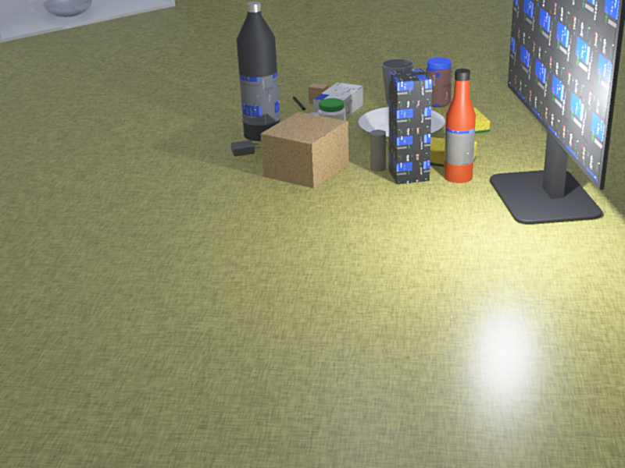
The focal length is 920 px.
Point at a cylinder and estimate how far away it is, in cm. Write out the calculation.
Pixel: (378, 150)
Edges: (378, 129), (378, 171)
Span in pixels = 171 - 129 = 42 px
Physical span ≈ 8.9 cm
Depth = focal length · physical span / span in pixels = 920 · 8.9 / 42 = 195.0 cm
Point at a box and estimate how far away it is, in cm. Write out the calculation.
Pixel: (409, 125)
Edges: (410, 69), (410, 182)
Span in pixels = 182 - 69 = 113 px
Physical span ≈ 23.1 cm
Depth = focal length · physical span / span in pixels = 920 · 23.1 / 113 = 188.1 cm
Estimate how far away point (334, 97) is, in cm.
224.2
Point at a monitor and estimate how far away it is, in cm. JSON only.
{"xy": [565, 101], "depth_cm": 165.0}
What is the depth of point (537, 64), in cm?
178.3
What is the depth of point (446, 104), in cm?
229.4
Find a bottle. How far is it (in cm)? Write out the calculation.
Pixel: (460, 132)
Edges: (458, 183), (462, 69)
Span in pixels = √((462 - 458)² + (183 - 69)²) = 114 px
Physical span ≈ 23.6 cm
Depth = focal length · physical span / span in pixels = 920 · 23.6 / 114 = 190.5 cm
